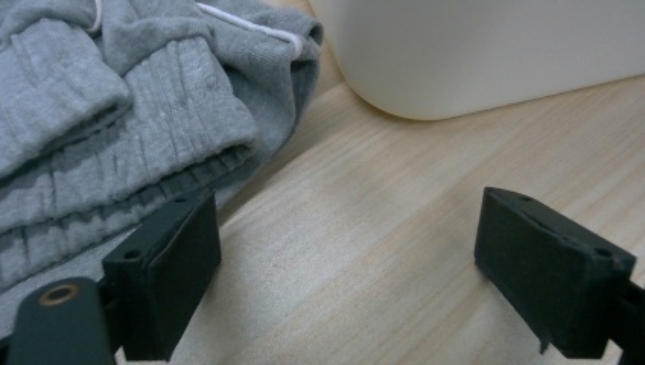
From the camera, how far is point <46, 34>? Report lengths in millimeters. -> 102
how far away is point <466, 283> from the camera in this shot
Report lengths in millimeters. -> 99
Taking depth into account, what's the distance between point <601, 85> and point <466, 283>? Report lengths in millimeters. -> 112
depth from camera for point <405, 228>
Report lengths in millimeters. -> 107
